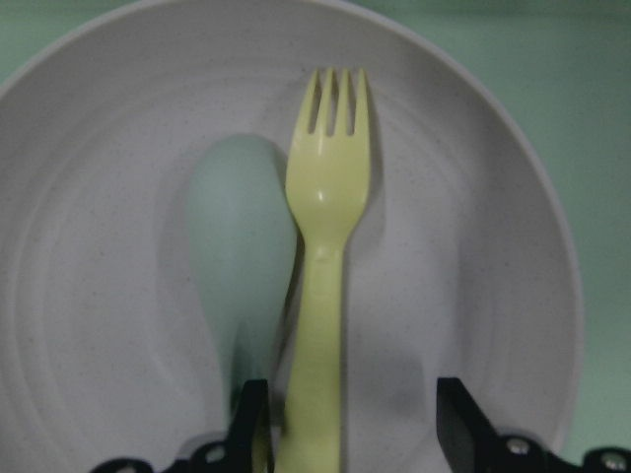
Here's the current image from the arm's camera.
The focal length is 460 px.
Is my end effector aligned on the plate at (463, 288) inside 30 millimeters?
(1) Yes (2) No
(2) No
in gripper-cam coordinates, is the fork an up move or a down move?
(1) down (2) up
(2) up
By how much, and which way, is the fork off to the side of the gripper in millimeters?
Left by 9 millimeters.
